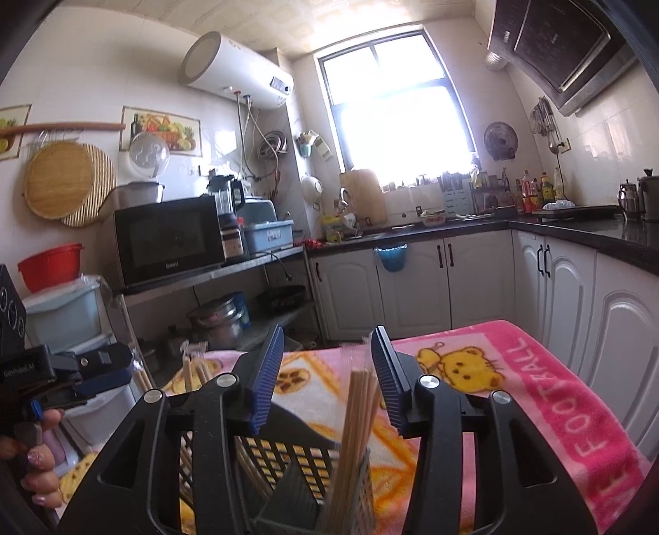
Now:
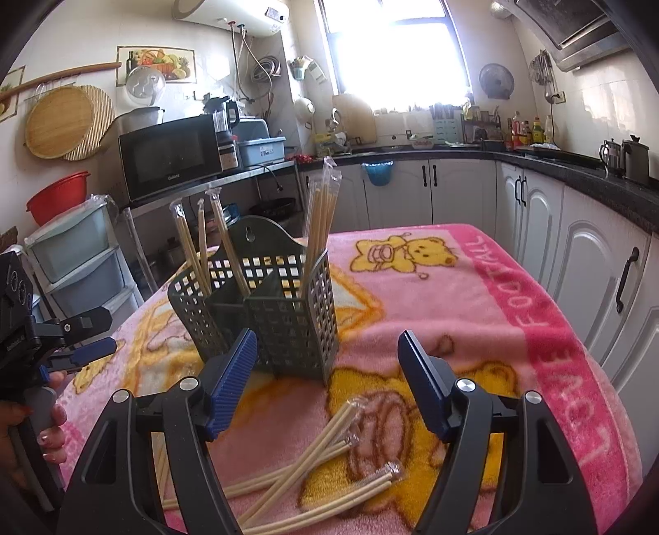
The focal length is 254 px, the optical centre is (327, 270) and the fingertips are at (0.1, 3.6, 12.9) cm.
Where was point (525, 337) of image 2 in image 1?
[586, 473]
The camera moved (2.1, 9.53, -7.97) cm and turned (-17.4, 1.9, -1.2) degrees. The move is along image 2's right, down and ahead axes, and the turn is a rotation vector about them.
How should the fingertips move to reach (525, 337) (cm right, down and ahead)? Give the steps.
Same point in image 1: (586, 473)
Lens distortion: too large to triangulate
Estimated depth ≈ 21.2 cm
Right of the camera ≈ 22.3 cm
Down from the camera ≈ 7.5 cm
From the fingertips = (right, down, depth) − fingertips = (22.3, 7.5, 21.2) − (0.1, 3.6, 12.9) = (22.2, 3.9, 8.3) cm
Between the fingers? no
